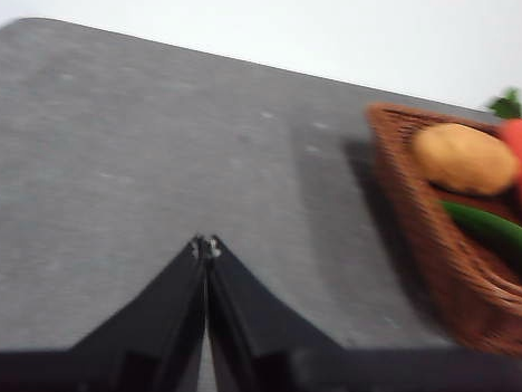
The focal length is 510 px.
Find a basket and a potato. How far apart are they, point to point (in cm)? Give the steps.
Basket: at (493, 314), depth ≈ 28.4 cm
Potato: at (458, 158), depth ≈ 45.8 cm
Gap across the image ≈ 10.8 cm
Depth gap = 45.8 - 28.4 = 17.4 cm
Distance = √(gap across the image² + depth gap²) = √(10.8² + 17.4²) = 20.5 cm
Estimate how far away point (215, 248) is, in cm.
12.2
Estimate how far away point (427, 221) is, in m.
0.34
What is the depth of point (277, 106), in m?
0.61
